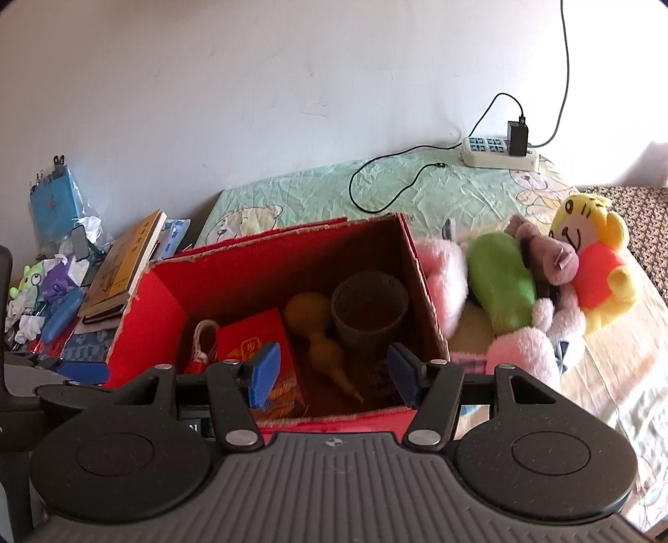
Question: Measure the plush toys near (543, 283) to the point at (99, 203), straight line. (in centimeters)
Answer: The distance is about 101.4 cm.

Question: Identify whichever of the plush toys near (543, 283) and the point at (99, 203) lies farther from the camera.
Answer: The point at (99, 203) is farther.

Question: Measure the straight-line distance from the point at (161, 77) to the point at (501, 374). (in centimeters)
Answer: They're about 76.1 cm apart.

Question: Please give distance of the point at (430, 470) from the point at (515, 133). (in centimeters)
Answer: Close to 63.2 cm.

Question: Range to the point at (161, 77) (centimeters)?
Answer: Roughly 50.5 cm.

